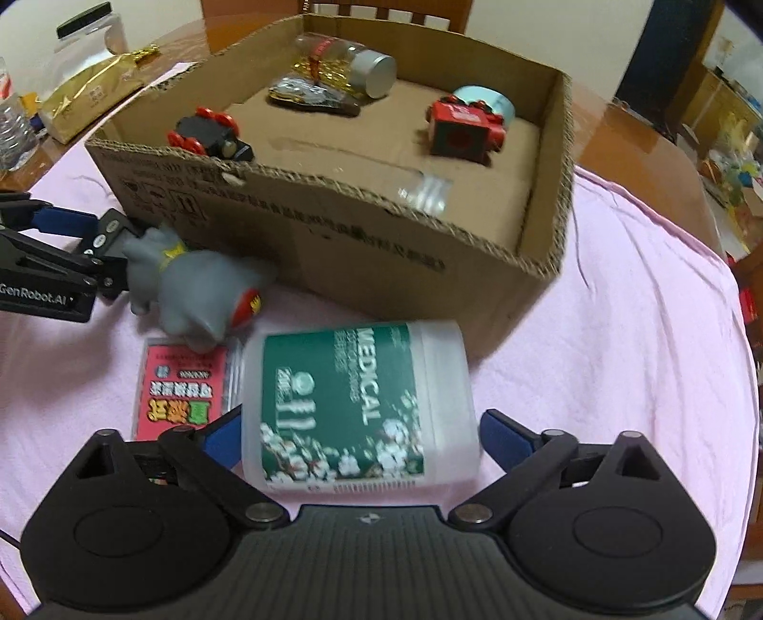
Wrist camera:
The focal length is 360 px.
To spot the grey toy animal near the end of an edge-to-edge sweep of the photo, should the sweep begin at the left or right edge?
right
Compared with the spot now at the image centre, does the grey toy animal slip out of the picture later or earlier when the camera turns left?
later
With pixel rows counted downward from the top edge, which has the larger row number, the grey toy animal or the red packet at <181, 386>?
the red packet
